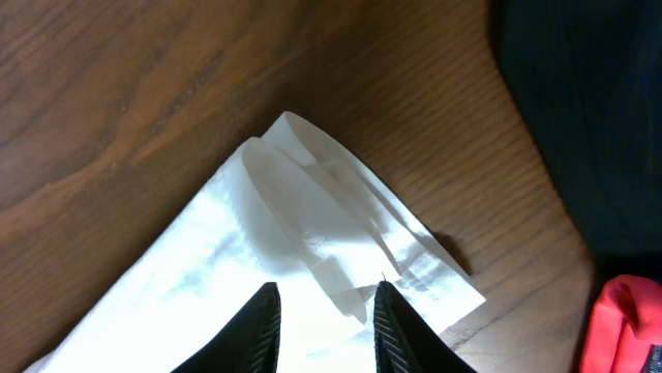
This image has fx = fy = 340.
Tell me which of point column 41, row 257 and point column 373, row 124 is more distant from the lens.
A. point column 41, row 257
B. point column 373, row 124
A

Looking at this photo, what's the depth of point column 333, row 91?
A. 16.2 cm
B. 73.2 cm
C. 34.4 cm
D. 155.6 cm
A

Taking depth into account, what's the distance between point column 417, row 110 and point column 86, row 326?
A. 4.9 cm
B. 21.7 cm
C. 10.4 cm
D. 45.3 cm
B

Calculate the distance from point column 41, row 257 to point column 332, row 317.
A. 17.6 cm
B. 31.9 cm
A

